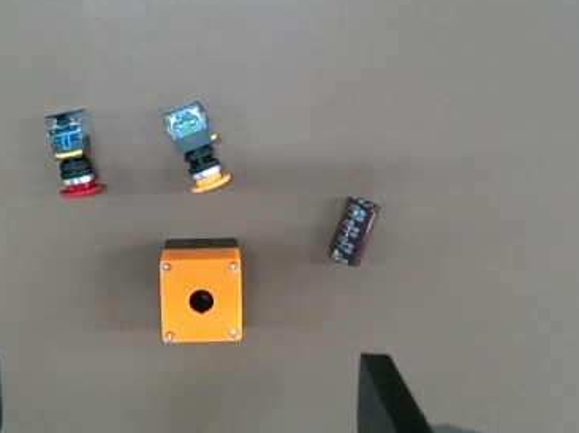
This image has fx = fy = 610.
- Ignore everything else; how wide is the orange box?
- 7.2 centimetres
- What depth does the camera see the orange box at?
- 54.3 centimetres
